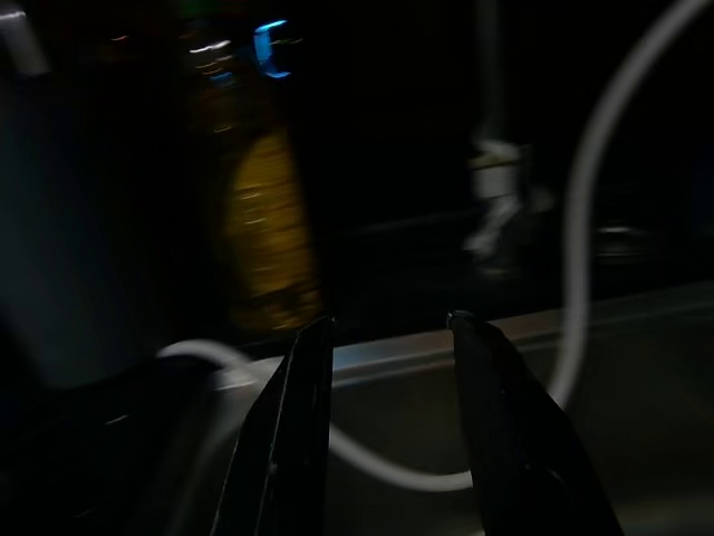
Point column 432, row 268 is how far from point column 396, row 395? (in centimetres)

12.5

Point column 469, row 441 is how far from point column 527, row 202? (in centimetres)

26.2

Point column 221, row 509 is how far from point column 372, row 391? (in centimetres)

29.5

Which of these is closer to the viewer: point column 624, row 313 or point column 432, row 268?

point column 624, row 313

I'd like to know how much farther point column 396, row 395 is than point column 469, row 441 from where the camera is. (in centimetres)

25.7

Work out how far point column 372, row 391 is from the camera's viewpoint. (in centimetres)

34.4

